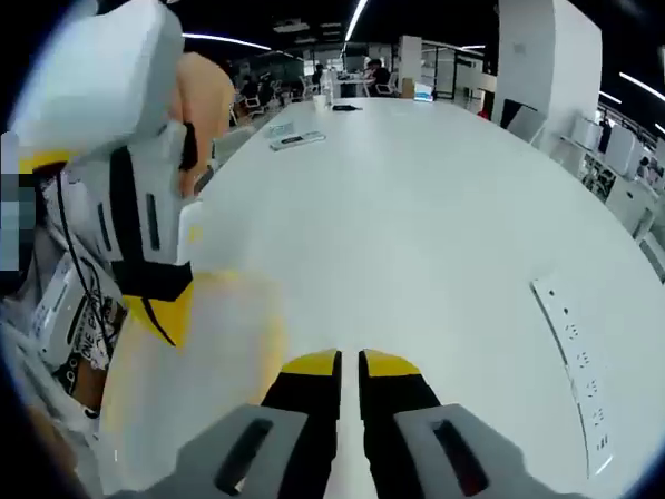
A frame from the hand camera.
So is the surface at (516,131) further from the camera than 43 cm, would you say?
yes
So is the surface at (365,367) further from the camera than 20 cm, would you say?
no
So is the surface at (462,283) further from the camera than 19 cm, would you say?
yes
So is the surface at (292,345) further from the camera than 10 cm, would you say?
yes
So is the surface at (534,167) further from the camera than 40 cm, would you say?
yes
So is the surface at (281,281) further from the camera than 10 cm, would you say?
yes
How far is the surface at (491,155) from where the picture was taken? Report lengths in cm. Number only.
54.8
